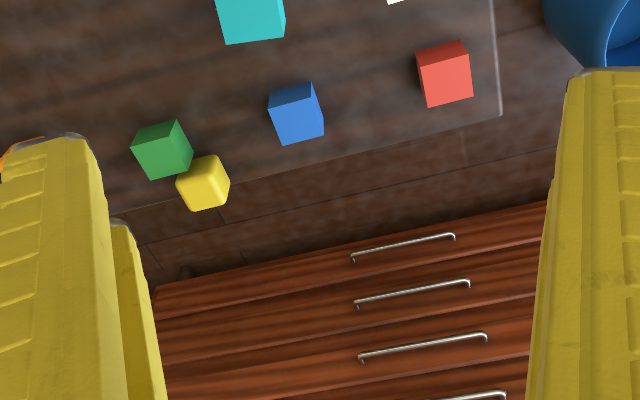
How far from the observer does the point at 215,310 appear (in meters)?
1.59

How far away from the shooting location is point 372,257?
1.54 meters

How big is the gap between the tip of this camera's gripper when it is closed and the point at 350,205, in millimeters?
1534

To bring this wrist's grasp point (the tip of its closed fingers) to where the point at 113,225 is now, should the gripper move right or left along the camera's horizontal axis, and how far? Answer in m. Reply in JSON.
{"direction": "left", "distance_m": 0.063}

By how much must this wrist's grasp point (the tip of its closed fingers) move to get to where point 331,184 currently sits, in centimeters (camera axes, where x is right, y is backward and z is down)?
(3.4, -147.7, -4.0)

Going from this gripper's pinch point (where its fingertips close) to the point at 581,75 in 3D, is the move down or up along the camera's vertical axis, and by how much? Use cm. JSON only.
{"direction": "up", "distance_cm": 2.1}

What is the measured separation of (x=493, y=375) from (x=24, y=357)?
1238 millimetres

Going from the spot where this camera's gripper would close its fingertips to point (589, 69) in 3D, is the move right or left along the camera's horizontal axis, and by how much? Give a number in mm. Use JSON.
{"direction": "right", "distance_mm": 63}

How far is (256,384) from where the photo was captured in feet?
4.33

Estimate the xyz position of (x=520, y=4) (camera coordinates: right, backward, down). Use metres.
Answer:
(0.497, -1.284, -0.485)

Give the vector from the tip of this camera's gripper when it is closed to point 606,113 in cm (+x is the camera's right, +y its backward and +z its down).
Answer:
(5.8, 3.8, -0.9)

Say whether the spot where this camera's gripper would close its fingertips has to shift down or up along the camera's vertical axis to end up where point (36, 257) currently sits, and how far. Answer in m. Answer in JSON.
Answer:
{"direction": "down", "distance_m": 0.020}

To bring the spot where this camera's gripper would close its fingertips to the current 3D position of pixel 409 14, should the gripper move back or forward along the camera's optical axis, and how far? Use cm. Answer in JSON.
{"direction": "forward", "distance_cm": 43.5}

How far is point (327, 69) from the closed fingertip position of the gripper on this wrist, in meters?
0.50

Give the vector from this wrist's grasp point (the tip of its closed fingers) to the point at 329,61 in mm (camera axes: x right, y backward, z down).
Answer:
(9, -468, -155)

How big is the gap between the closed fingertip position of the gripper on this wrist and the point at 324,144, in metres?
0.54

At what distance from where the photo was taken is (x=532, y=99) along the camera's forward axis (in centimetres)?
144.7

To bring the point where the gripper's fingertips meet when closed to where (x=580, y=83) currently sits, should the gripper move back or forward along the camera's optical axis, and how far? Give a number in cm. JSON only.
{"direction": "back", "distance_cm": 2.5}

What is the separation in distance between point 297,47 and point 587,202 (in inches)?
21.64

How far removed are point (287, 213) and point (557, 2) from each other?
0.96 metres
